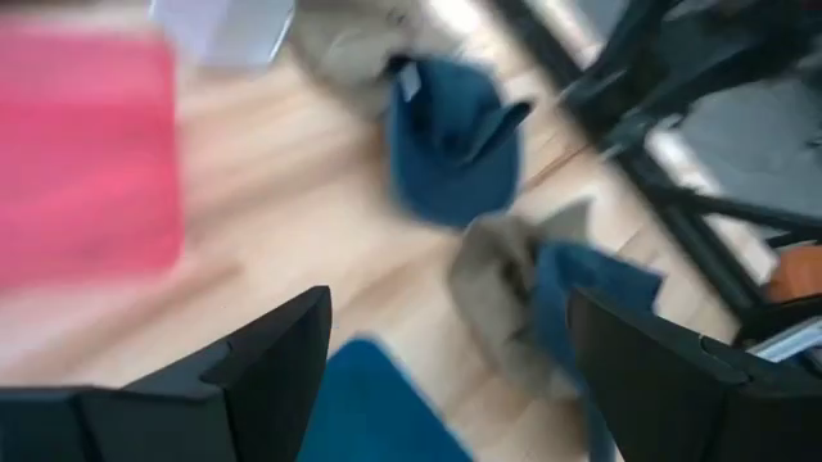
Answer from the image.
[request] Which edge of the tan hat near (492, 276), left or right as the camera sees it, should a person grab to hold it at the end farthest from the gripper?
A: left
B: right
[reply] B: right
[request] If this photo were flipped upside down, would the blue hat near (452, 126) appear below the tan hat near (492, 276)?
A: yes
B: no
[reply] A: yes
